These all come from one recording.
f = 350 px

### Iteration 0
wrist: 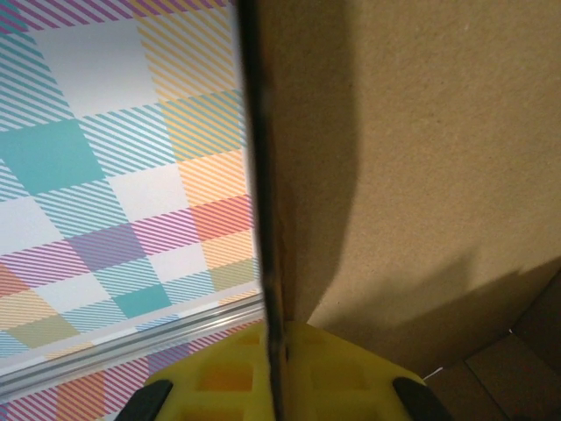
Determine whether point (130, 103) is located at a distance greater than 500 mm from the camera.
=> no
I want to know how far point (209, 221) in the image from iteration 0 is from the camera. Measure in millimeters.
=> 549 mm
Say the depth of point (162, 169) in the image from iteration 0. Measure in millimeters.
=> 446 mm

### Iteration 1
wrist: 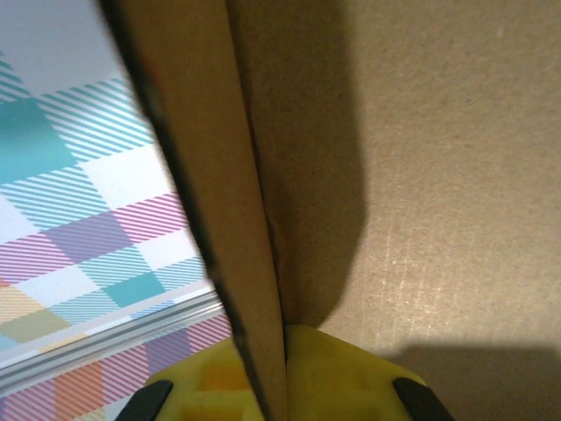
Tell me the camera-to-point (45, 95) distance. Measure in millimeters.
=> 315 mm

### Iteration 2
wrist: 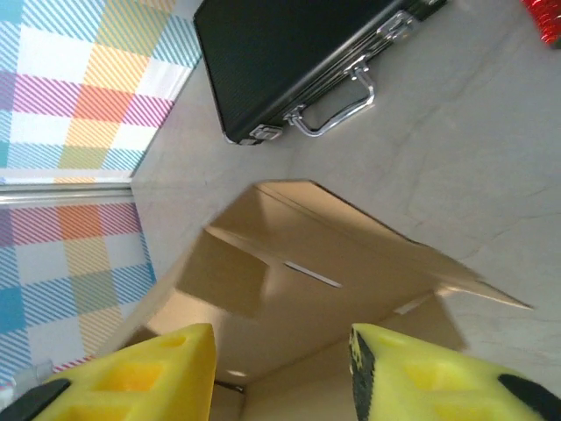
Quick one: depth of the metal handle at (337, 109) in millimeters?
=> 396 mm
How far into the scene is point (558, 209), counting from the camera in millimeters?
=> 259 mm
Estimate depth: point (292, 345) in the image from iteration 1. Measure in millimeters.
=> 77 mm
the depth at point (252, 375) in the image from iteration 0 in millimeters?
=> 72 mm

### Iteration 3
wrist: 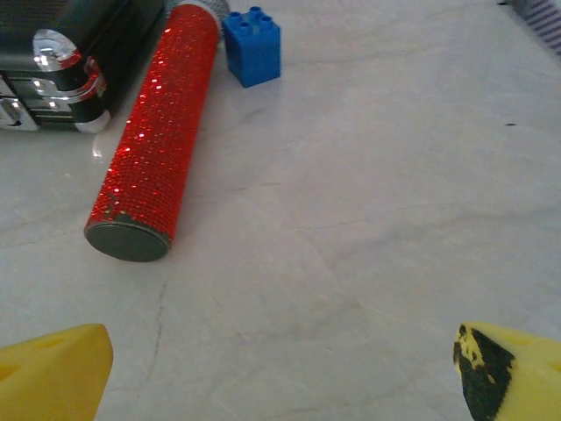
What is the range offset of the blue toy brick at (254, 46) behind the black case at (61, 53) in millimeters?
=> 55 mm
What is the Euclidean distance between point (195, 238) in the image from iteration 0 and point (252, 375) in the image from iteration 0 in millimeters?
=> 511 mm
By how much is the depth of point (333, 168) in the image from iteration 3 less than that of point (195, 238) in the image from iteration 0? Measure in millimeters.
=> 355 mm
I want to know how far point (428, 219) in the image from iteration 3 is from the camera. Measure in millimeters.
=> 189 mm
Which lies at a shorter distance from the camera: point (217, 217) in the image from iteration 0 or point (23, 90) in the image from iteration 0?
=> point (23, 90) in the image from iteration 0
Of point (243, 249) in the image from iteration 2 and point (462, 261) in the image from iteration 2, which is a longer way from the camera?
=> point (462, 261) in the image from iteration 2
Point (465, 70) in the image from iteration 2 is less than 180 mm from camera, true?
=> no
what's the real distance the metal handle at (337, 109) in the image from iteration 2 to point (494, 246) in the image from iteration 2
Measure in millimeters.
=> 215 mm
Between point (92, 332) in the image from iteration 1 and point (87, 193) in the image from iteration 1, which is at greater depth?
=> point (92, 332) in the image from iteration 1
